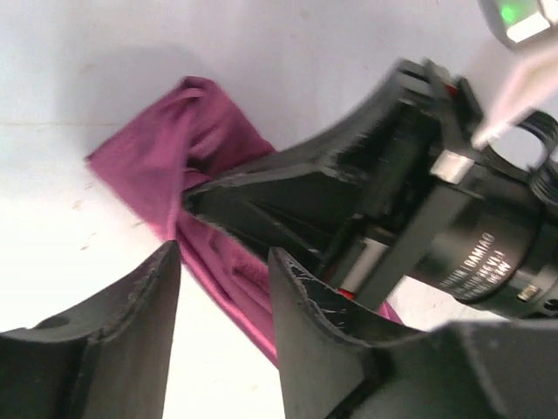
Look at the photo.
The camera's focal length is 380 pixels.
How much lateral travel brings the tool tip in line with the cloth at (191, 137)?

Left: 1.5 centimeters.

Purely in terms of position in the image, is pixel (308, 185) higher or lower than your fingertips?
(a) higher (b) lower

a

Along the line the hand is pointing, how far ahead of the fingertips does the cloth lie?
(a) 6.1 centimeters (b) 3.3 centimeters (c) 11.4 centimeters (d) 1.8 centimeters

a

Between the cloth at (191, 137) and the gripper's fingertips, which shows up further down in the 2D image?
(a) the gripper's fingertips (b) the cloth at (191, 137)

a

